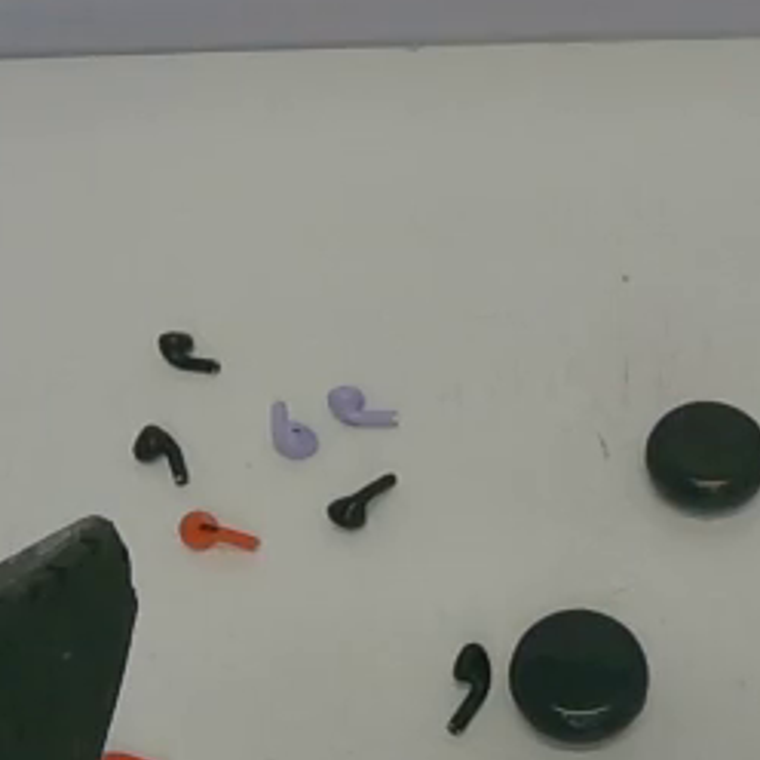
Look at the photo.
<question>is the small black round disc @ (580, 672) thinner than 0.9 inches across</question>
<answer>No.</answer>
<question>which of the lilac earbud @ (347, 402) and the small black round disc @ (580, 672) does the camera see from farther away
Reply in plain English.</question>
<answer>Probably the lilac earbud.</answer>
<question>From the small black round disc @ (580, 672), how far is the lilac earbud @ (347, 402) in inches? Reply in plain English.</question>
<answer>It comes to 6.6 inches.</answer>
